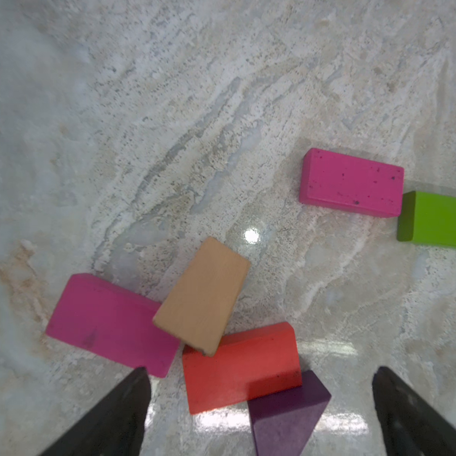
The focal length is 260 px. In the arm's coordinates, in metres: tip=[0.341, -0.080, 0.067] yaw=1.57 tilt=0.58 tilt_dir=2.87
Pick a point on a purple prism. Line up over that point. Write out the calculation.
Purple prism: at (288, 418)
Spot straight below the gripper: (250, 340)
Error right in the picture ≈ 0.017 m
Error up in the picture ≈ -0.032 m
Picture right, in the arm's axes = (cos(yaw), sin(yaw)) = (cos(1.57), sin(1.57)) = (0.001, 1.000)
Picture up, in the arm's axes = (-sin(yaw), cos(yaw)) = (-1.000, 0.001)
Move = error right * picture right + error up * picture up = 0.017 * (0.001, 1.000) + (-0.032) * (-1.000, 0.001) = (0.032, 0.017) m
New position = tip + move = (0.341, -0.080) + (0.032, 0.017) = (0.373, -0.063) m
Length of the move = sqrt(0.032^2 + 0.017^2) = 0.036 m
Lined up before moving (within 0.02 m)? 0.036 >= 0.02, so no
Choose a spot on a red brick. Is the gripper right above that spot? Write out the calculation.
Red brick: at (241, 367)
Spot straight below the gripper: (250, 340)
Error right in the picture ≈ -0.005 m
Error up in the picture ≈ -0.012 m
Picture right, in the arm's axes = (cos(yaw), sin(yaw)) = (cos(1.57), sin(1.57)) = (0.001, 1.000)
Picture up, in the arm's axes = (-sin(yaw), cos(yaw)) = (-1.000, 0.001)
Move = error right * picture right + error up * picture up = -0.005 * (0.001, 1.000) + (-0.012) * (-1.000, 0.001) = (0.012, -0.005) m
New position = tip + move = (0.341, -0.080) + (0.012, -0.005) = (0.353, -0.085) m
Length of the move = sqrt(0.012^2 + (-0.005)^2) = 0.013 m
Lined up (within 0.02 m)? 0.013 < 0.02, so yes
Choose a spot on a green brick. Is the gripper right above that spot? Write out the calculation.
Green brick: at (446, 221)
Spot straight below the gripper: (250, 340)
Error right in the picture ≈ 0.123 m
Error up in the picture ≈ 0.061 m
Picture right, in the arm's axes = (cos(yaw), sin(yaw)) = (cos(1.57), sin(1.57)) = (0.001, 1.000)
Picture up, in the arm's axes = (-sin(yaw), cos(yaw)) = (-1.000, 0.001)
Move = error right * picture right + error up * picture up = 0.123 * (0.001, 1.000) + 0.061 * (-1.000, 0.001) = (-0.061, 0.123) m
New position = tip + move = (0.341, -0.080) + (-0.061, 0.123) = (0.280, 0.043) m
Length of the move = sqrt((-0.061)^2 + 0.123^2) = 0.137 m
Lined up (within 0.02 m)? 0.137 >= 0.02, so no
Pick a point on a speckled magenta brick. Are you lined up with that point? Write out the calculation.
Speckled magenta brick: at (352, 183)
Spot straight below the gripper: (250, 340)
Error right in the picture ≈ 0.059 m
Error up in the picture ≈ 0.081 m
Picture right, in the arm's axes = (cos(yaw), sin(yaw)) = (cos(1.57), sin(1.57)) = (0.001, 1.000)
Picture up, in the arm's axes = (-sin(yaw), cos(yaw)) = (-1.000, 0.001)
Move = error right * picture right + error up * picture up = 0.059 * (0.001, 1.000) + 0.081 * (-1.000, 0.001) = (-0.081, 0.059) m
New position = tip + move = (0.341, -0.080) + (-0.081, 0.059) = (0.260, -0.021) m
Length of the move = sqrt((-0.081)^2 + 0.059^2) = 0.100 m
Lined up (within 0.02 m)? 0.100 >= 0.02, so no
